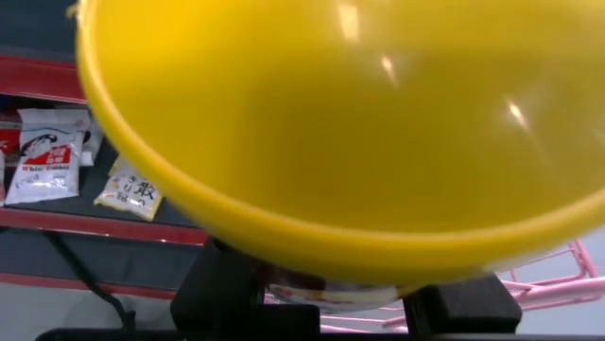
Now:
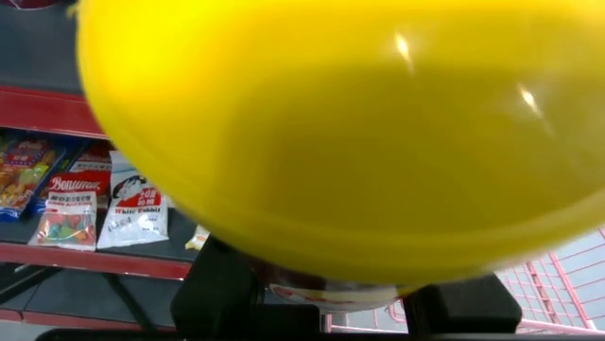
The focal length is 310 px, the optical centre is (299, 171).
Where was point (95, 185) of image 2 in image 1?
[2, 143]
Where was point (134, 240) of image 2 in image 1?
[42, 196]
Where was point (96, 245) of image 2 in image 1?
[5, 201]
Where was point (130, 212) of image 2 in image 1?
[38, 170]
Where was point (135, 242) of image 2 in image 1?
[43, 198]
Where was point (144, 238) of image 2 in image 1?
[52, 194]
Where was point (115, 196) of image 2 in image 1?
[23, 154]
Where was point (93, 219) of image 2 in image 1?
[1, 176]
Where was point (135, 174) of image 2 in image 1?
[46, 133]
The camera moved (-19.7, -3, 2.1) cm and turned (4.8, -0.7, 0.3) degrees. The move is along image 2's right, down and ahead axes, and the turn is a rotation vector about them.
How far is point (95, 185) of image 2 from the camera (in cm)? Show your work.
Match in image 1: (2, 143)
Lens distortion: small
Corrected for the turn = (2, 143) rotated by (-4.8, 0.7, -0.3) degrees = (10, 171)
Shift in x = 10 - 95 = -85 px
Pixels from centre = 10 - 299 = -289 px
Depth = (focal length × move right - pixels from centre × move ahead) / shift = (310 × (-19.7) - (-289) × 2.1) / (-85) = (-6107 - (-606.9)) / (-85) = -5500.1 / (-85) = 64.7 cm
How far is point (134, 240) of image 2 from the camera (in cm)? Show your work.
Match in image 1: (42, 196)
Lens distortion: small
Corrected for the turn = (42, 196) rotated by (-4.8, 0.7, -0.3) degrees = (46, 223)
Shift in x = 46 - 134 = -88 px
Pixels from centre = 46 - 299 = -253 px
Depth = (focal length × move right - pixels from centre × move ahead) / shift = (310 × (-19.7) - (-253) × 2.1) / (-88) = (-6107 - (-531.3)) / (-88) = -5575.7 / (-88) = 63.4 cm
